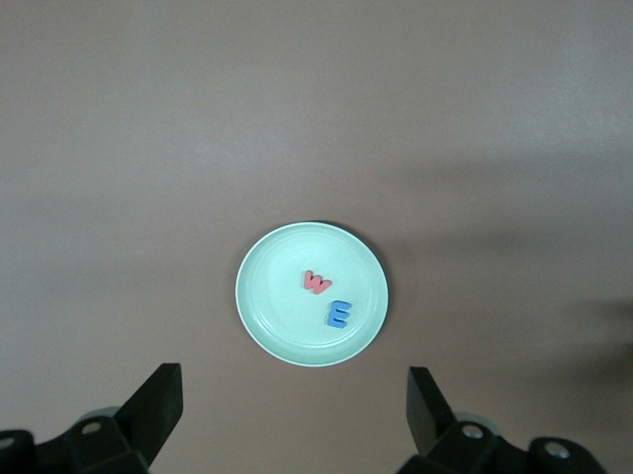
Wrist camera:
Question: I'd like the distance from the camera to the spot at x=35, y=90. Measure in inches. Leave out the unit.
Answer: 19.8

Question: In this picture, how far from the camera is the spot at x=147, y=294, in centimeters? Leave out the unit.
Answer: 54.9

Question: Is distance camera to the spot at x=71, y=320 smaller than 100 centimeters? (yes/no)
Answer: Yes.

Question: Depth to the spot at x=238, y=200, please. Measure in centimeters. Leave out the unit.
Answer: 50.9

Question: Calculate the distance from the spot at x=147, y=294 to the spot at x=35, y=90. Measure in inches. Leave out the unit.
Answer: 12.2

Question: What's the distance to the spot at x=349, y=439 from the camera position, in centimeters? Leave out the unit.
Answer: 57.2

